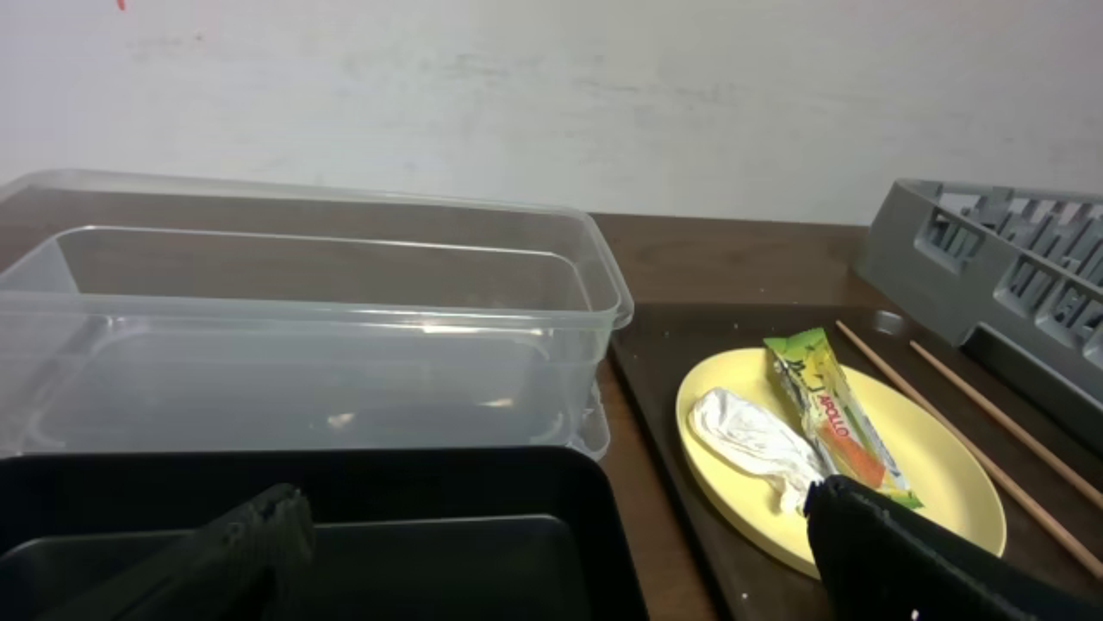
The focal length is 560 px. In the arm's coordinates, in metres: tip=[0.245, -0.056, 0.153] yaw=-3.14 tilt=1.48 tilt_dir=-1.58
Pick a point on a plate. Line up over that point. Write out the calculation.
Plate: at (952, 489)
Spot straight below the gripper: below the picture
Offset right in the picture: about 0.265 m
Offset up in the picture: about 0.164 m
Picture right, in the arm's axes = (cos(yaw), sin(yaw)) = (cos(-3.14), sin(-3.14)) = (-1.000, -0.002)
Picture up, in the arm's axes = (-sin(yaw), cos(yaw)) = (0.002, -1.000)
Move = offset right * picture right + offset up * picture up = 0.265 * (-1.000, -0.002) + 0.164 * (0.002, -1.000) = (-0.265, -0.165) m
Target = tip + move = (0.245, -0.056) + (-0.265, -0.165) = (-0.020, -0.221) m
Length of the move = sqrt((-0.265)^2 + (-0.165)^2) = 0.312 m
Already lined up (within 0.02 m)? 0.312 >= 0.02, so no
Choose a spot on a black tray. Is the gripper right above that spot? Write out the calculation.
Black tray: at (347, 535)
Spot straight below the gripper: below the picture
Offset right in the picture: about -0.071 m
Offset up in the picture: about 0.103 m
Picture right, in the arm's axes = (cos(yaw), sin(yaw)) = (cos(-3.14), sin(-3.14)) = (-1.000, -0.002)
Picture up, in the arm's axes = (-sin(yaw), cos(yaw)) = (0.002, -1.000)
Move = offset right * picture right + offset up * picture up = -0.071 * (-1.000, -0.002) + 0.103 * (0.002, -1.000) = (0.071, -0.103) m
Target = tip + move = (0.245, -0.056) + (0.071, -0.103) = (0.316, -0.159) m
Length of the move = sqrt(0.071^2 + (-0.103)^2) = 0.125 m
Lined up (within 0.02 m)? 0.125 >= 0.02, so no
